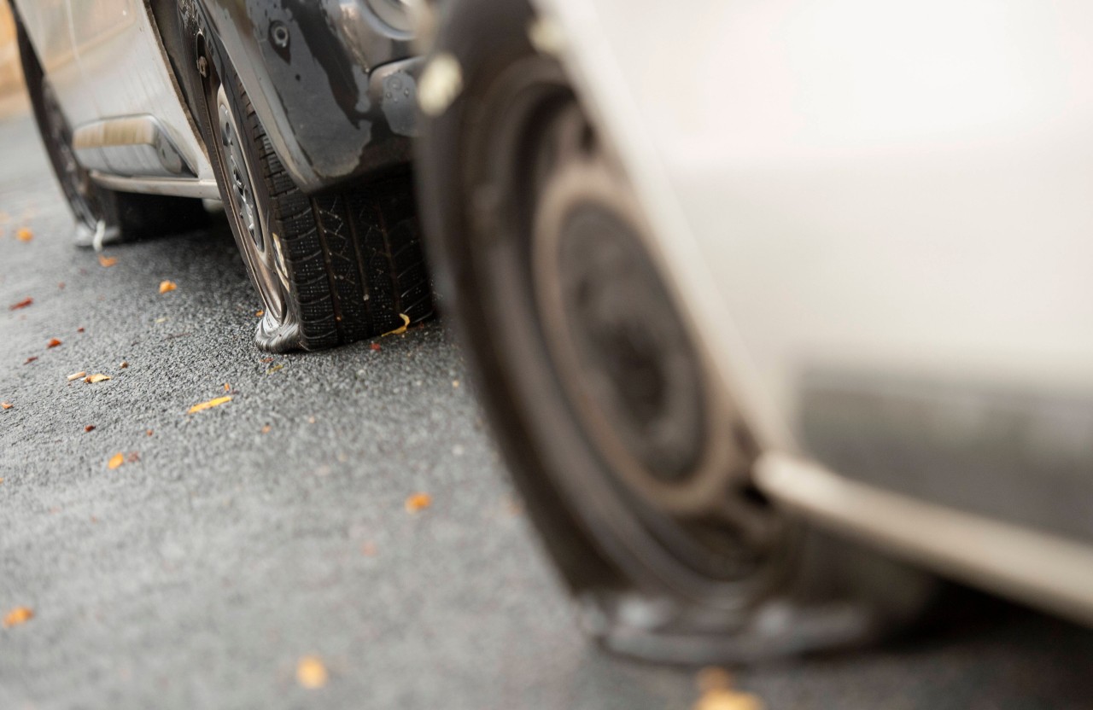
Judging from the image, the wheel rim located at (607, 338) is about 0.43 m long.
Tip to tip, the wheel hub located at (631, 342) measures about 0.22 m.
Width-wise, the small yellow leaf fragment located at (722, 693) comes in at 0.03 m.
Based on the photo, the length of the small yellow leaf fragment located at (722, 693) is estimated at 0.05 m.
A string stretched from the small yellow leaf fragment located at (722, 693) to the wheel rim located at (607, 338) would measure 0.28 m.
